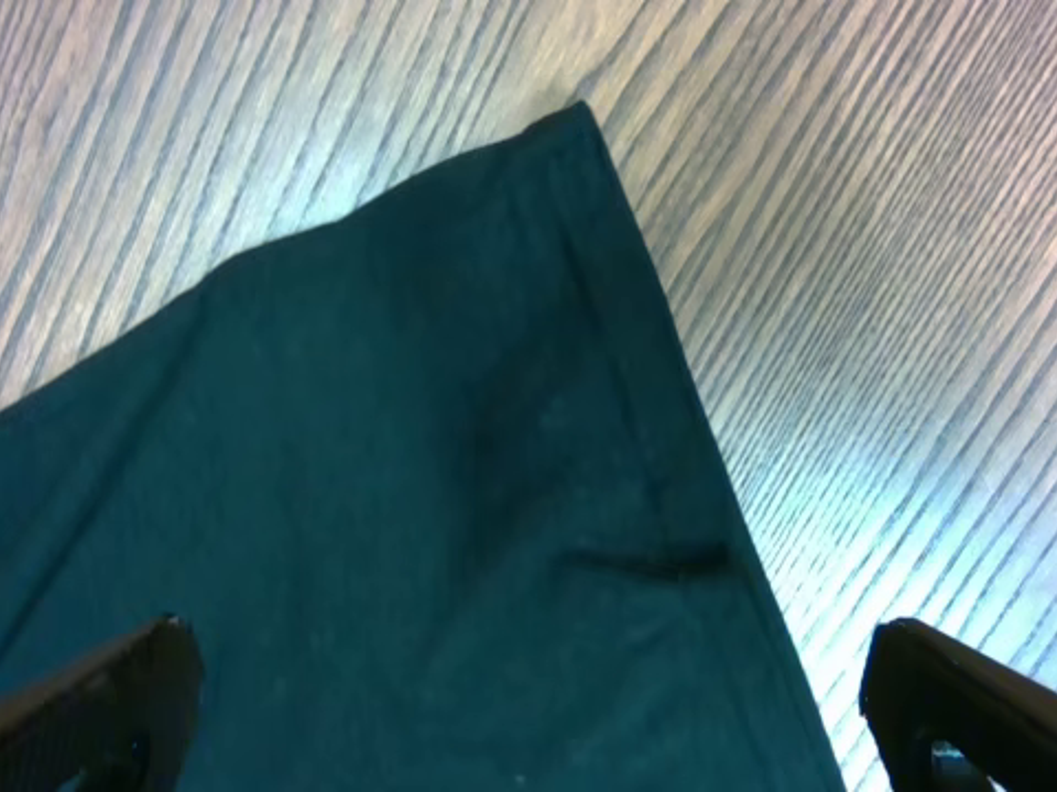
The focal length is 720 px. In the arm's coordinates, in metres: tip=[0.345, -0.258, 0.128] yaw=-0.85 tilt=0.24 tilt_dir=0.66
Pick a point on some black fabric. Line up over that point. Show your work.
Black fabric: at (373, 465)
Spot straight below the gripper: (527, 423)
Error right in the picture ≈ -0.049 m
Error up in the picture ≈ -0.014 m
Picture right, in the arm's axes = (cos(yaw), sin(yaw)) = (cos(-0.85), sin(-0.85)) = (0.660, -0.751)
Picture up, in the arm's axes = (-sin(yaw), cos(yaw)) = (0.751, 0.660)
Move = error right × picture right + error up × picture up = -0.049 × (0.660, -0.751) + (-0.014) × (0.751, 0.660) = (-0.043, 0.028) m
Target = tip + move = (0.345, -0.258) + (-0.043, 0.028) = (0.302, -0.230) m
Length of the move = √((-0.043)² + 0.028²) = 0.051 m
Lined up before moving (within 0.02 m)? 0.051 ≥ 0.02, so no
